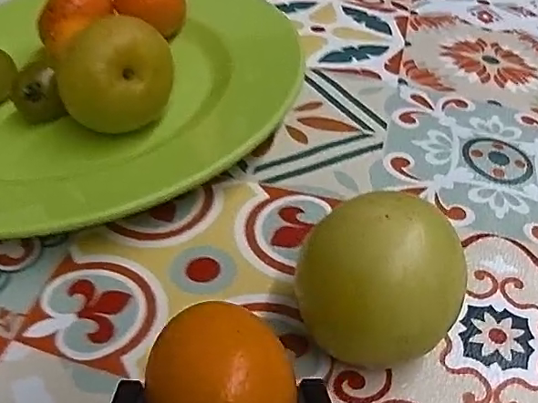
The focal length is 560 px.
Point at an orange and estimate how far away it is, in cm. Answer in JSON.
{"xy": [219, 388], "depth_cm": 10.4}
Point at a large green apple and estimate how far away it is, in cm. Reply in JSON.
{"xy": [381, 279], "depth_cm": 13.4}
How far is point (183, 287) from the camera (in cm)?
18.5
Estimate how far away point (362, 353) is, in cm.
14.0
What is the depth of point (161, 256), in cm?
19.5
